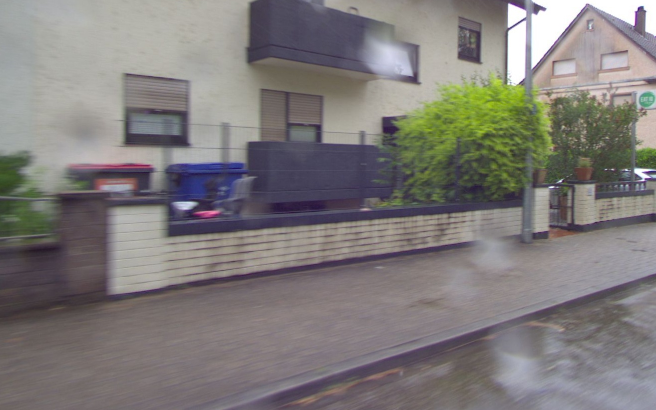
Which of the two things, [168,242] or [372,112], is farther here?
[372,112]

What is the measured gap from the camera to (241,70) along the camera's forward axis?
1062 cm

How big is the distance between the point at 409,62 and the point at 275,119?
18.0 feet

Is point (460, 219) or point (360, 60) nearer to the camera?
point (460, 219)

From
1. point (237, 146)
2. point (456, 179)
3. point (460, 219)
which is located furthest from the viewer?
point (237, 146)

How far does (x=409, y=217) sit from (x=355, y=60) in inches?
198

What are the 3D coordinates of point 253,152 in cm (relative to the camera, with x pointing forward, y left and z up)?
(1057, 156, 107)

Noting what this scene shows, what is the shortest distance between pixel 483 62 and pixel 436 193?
909cm

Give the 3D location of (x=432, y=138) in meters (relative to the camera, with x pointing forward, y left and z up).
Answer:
(9.04, -1.94, 1.18)

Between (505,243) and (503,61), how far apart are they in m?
9.83

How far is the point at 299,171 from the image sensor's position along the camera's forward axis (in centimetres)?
1052

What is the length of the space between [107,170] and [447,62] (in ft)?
33.1

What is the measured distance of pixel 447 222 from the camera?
7.90 m

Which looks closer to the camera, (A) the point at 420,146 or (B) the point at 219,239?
(B) the point at 219,239

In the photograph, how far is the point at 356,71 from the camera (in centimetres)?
1163

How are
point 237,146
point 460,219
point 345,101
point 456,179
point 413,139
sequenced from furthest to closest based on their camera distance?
point 345,101
point 237,146
point 413,139
point 456,179
point 460,219

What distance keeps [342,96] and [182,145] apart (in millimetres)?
4259

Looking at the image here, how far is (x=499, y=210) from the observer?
863cm

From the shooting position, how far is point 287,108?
11367 mm

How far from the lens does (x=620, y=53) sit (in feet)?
89.5

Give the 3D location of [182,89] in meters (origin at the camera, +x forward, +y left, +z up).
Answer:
(9.94, 2.87, 2.20)

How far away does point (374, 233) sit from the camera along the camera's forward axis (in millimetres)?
7060

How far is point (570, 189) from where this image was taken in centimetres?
1047
